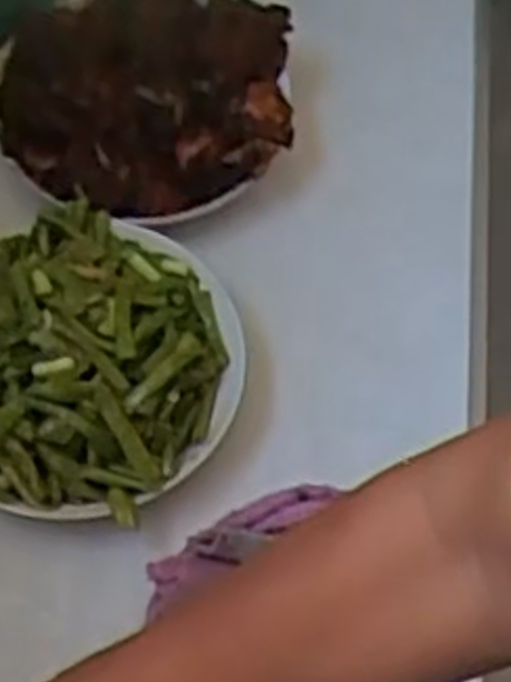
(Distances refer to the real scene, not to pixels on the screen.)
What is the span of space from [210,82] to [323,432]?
0.208 meters

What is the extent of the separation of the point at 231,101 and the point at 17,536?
0.271m

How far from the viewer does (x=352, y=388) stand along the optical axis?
0.720m

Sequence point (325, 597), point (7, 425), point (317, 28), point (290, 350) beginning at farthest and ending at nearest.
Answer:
point (317, 28) → point (290, 350) → point (7, 425) → point (325, 597)

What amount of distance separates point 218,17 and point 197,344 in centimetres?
20.7

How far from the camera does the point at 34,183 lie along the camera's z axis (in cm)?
73.1

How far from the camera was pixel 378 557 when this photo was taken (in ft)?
1.405

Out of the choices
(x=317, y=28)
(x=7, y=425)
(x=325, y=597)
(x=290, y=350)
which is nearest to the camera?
(x=325, y=597)

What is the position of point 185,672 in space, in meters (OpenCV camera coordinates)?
(-0.027, 0.125, 0.462)

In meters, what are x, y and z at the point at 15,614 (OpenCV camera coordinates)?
(-0.125, 0.142, 0.644)

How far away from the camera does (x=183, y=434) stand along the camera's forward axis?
65.9 cm

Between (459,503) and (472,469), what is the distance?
1.2 centimetres

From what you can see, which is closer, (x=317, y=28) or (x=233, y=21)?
(x=233, y=21)

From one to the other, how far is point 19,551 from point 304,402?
7.21 inches

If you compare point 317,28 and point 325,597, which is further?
point 317,28

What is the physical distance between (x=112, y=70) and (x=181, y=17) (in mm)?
51

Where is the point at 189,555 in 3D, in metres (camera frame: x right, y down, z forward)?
(-0.034, 0.109, 0.629)

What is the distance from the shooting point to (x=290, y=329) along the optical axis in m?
0.711

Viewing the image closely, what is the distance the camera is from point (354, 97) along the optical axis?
0.813 meters

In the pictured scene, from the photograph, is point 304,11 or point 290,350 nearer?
point 290,350

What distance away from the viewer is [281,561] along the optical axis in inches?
17.70

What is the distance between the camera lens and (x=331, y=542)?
1.440 feet

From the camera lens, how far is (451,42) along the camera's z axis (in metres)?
0.858
